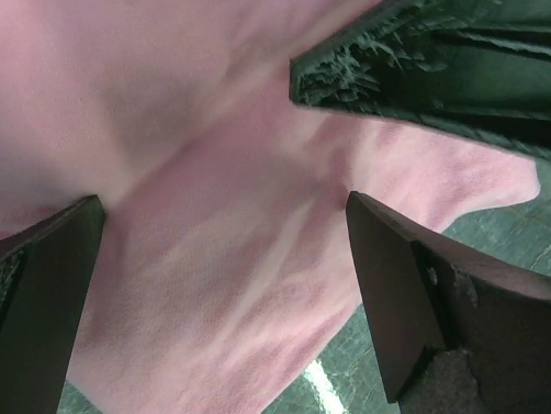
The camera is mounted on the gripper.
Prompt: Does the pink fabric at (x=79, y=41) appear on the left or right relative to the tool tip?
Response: left

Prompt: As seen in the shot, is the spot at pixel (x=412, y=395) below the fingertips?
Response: yes

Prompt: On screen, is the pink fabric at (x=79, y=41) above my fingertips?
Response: yes

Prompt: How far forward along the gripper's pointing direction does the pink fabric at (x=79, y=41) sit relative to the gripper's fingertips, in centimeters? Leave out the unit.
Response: 2.2

